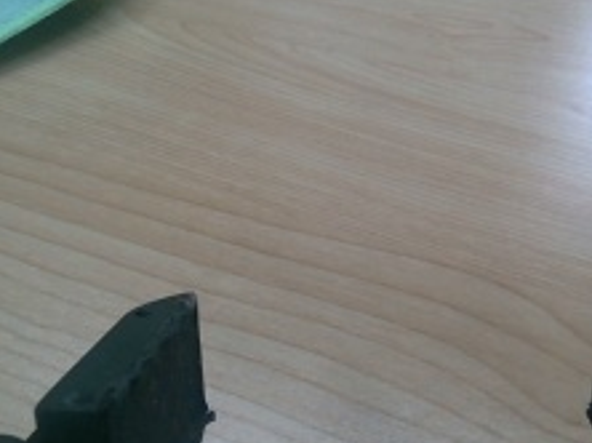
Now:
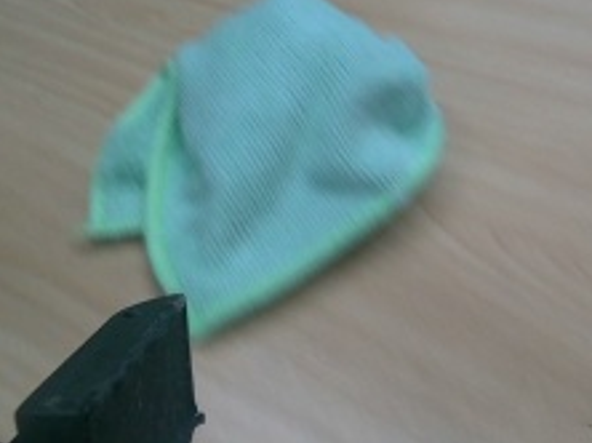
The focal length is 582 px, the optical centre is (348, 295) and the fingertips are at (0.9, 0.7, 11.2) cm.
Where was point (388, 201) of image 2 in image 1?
out of view
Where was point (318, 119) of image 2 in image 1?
out of view
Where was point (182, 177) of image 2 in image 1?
out of view
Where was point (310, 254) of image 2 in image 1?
[5, 28]
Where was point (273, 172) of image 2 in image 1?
out of view
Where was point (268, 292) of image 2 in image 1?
out of view
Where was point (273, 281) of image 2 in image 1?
out of view
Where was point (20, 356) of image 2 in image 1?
out of view
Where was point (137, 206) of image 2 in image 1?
out of view
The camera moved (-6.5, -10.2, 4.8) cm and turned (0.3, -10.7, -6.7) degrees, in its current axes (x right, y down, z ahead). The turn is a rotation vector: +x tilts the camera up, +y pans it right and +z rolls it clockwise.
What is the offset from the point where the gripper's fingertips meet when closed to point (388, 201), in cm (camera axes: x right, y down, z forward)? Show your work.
In image 1: out of view, so can't triangulate
Estimated depth ≈ 20.1 cm
Right of the camera = (x − centre x) × depth ÷ focal length = (388 − 348) × 20.1 ÷ 582 = 1.4 cm
Down from the camera = (y − centre y) × depth ÷ focal length = (201 − 295) × 20.1 ÷ 582 = -3.2 cm
Offset = (right, down, depth) − fingertips = (1.4, -3.2, 20.1) − (0.9, 0.7, 11.2) = (0.5, -3.9, 8.9) cm
Is that point where the fingertips would close? no
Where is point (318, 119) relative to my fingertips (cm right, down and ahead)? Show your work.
In image 1: out of view, so can't triangulate
Estimated depth ≈ 21.3 cm
Right of the camera = (x − centre x) × depth ÷ focal length = (318 − 348) × 21.3 ÷ 582 = -1.1 cm
Down from the camera = (y − centre y) × depth ÷ focal length = (119 − 295) × 21.3 ÷ 582 = -6.4 cm
Offset = (right, down, depth) − fingertips = (-1.1, -6.4, 21.3) − (0.9, 0.7, 11.2) = (-2.0, -7.1, 10.1) cm
Is that point where the fingertips would close? no
